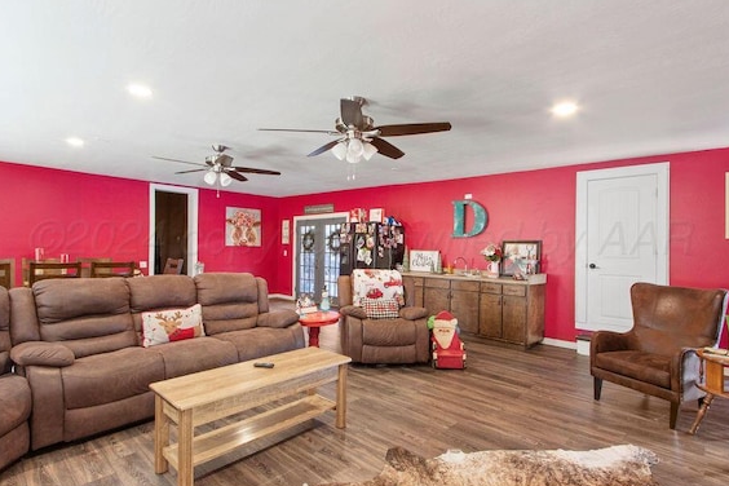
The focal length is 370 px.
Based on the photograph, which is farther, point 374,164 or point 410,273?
point 410,273

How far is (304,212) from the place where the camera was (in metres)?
8.38

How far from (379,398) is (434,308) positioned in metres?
2.65

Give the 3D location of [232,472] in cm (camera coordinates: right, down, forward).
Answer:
(-77, 134, 218)

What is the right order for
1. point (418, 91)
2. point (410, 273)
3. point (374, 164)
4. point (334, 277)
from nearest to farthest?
point (418, 91) → point (374, 164) → point (410, 273) → point (334, 277)

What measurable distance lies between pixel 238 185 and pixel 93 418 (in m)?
5.35

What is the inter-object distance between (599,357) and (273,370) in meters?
2.71

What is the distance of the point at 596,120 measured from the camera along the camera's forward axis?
324cm

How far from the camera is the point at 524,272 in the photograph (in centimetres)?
524

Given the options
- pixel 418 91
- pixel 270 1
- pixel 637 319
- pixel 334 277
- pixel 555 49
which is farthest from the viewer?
pixel 334 277

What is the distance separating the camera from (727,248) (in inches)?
156

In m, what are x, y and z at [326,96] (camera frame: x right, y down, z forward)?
(-0.29, -1.10, 2.79)

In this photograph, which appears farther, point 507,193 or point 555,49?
point 507,193

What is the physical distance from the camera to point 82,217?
19.9 ft

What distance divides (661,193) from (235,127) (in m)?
4.75

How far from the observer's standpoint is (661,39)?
198 cm

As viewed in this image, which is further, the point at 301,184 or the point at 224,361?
the point at 301,184

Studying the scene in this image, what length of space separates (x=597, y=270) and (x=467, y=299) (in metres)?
1.67

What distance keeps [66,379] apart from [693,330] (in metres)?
4.70

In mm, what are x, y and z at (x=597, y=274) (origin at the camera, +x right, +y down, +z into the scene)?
(2962, 401, 4786)

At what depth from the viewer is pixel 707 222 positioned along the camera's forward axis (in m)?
4.06

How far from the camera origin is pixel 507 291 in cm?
499

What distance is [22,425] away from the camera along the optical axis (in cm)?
217
